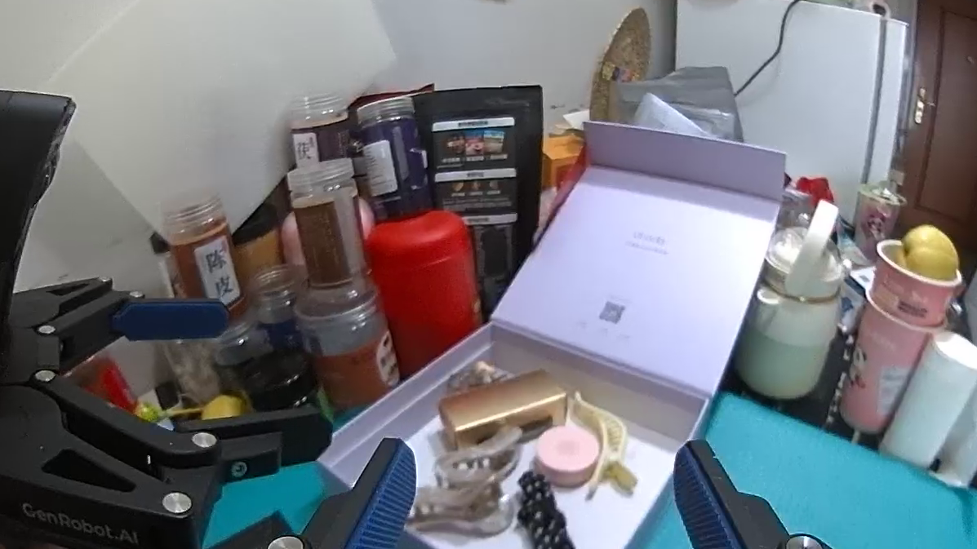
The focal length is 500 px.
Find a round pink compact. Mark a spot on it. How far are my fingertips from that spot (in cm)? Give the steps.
Where the fingertips would meet: at (549, 451), depth ≈ 12.9 cm
Round pink compact: at (566, 449), depth ≈ 38.2 cm
Forward = object depth - fingertip depth = 38.2 - 12.9 = 25.3 cm
Right of the fingertips ≈ 1.5 cm
Down from the fingertips ≈ 7.1 cm
Total distance = √(forward² + right² + down²) = √(25.3² + 1.5² + 7.1²) = 26.3 cm
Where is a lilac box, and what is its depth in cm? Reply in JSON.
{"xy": [629, 298], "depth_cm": 44.7}
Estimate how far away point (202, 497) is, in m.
0.091
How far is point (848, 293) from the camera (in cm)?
55.4
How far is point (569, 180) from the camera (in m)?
0.535
